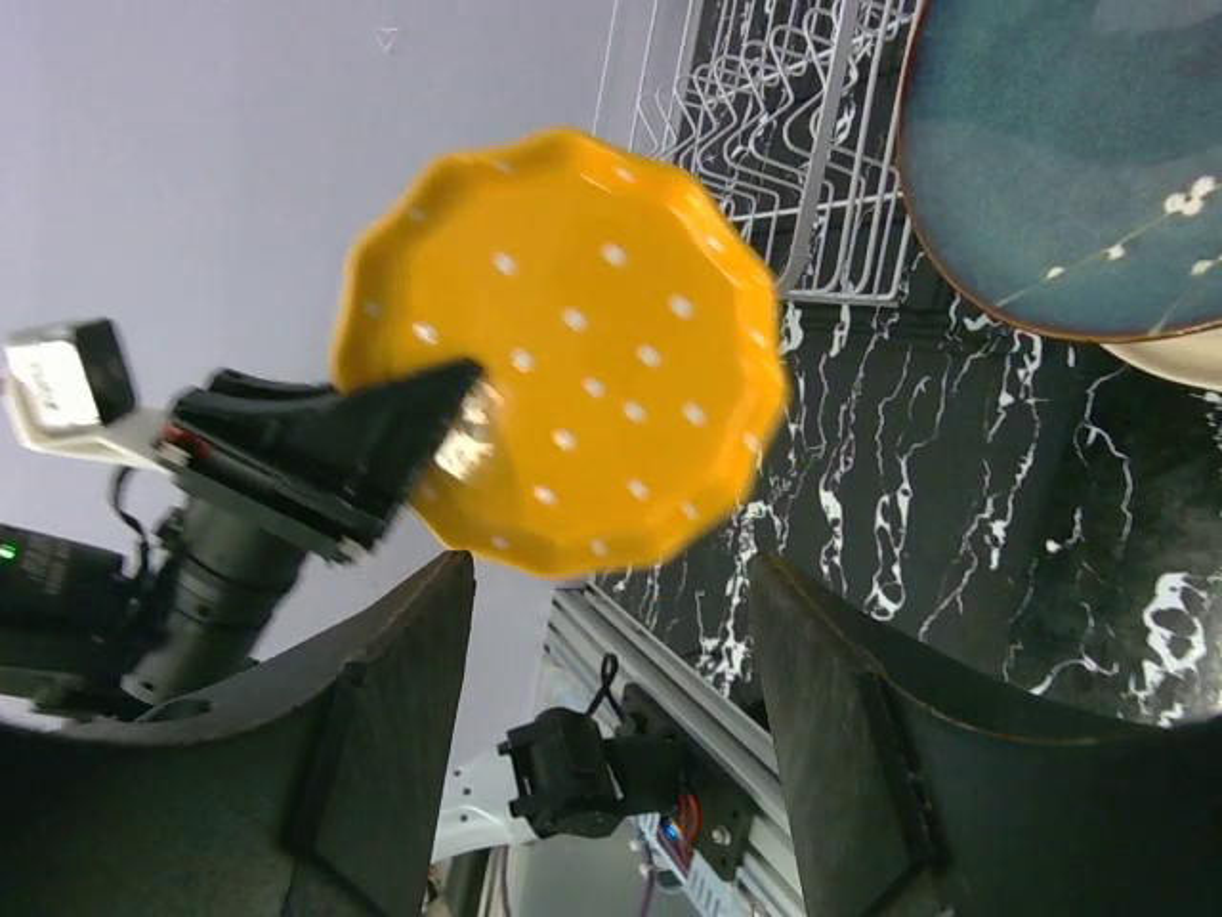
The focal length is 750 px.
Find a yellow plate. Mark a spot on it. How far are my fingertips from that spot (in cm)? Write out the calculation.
Where the fingertips would meet: at (609, 564), depth ≈ 14.9 cm
Yellow plate: at (562, 258), depth ≈ 30.9 cm
Ahead = object depth - fingertip depth = 30.9 - 14.9 = 16.0 cm
Right of the fingertips ≈ -2.1 cm
Down from the fingertips ≈ -10.5 cm
Total distance = √(ahead² + right² + down²) = √(16.0² + (-2.1)² + (-10.5)²) = 19.3 cm
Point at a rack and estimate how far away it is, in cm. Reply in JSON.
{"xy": [770, 96], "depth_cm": 61.6}
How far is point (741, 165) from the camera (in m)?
0.642
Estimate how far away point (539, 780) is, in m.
0.556
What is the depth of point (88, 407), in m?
0.299
